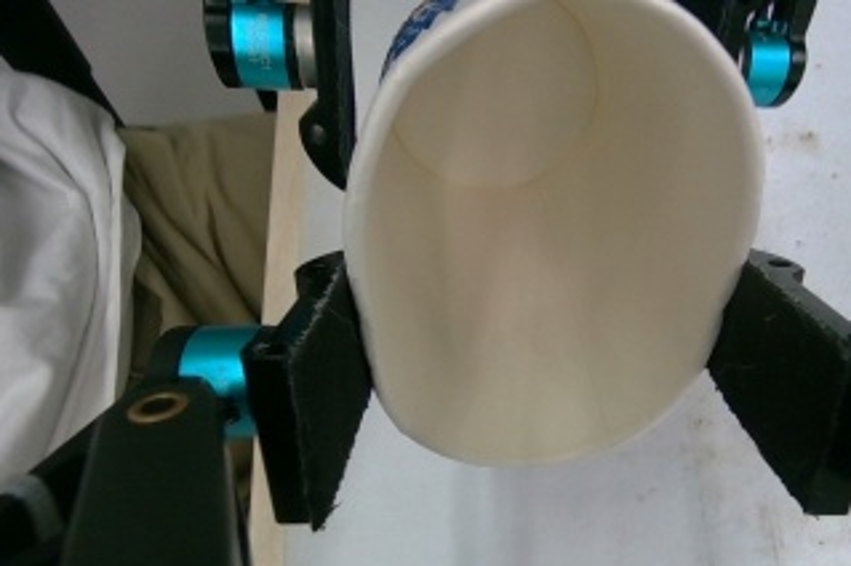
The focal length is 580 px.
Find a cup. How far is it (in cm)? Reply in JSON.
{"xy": [556, 182], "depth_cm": 14.8}
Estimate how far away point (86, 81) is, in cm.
45.5
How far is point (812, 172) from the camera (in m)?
0.239
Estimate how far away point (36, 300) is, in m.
0.244
